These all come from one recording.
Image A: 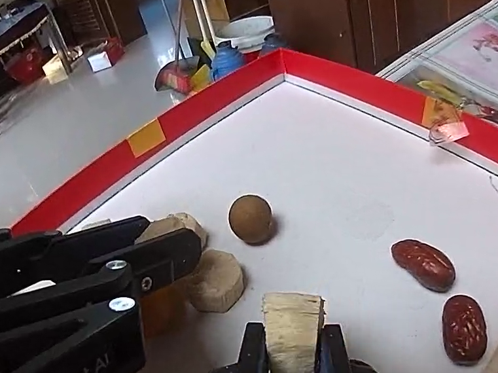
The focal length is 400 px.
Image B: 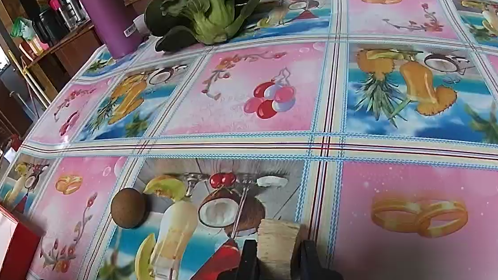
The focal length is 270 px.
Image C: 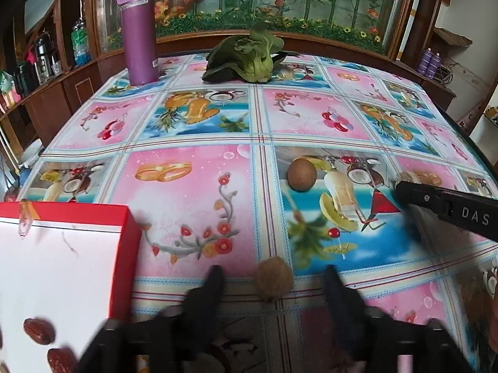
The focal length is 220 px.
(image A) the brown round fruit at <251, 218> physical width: 2.1cm
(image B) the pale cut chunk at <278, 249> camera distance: 11.4cm
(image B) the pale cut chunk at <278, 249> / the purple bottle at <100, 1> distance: 44.9cm
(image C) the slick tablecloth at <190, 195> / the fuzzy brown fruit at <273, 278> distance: 9.3cm
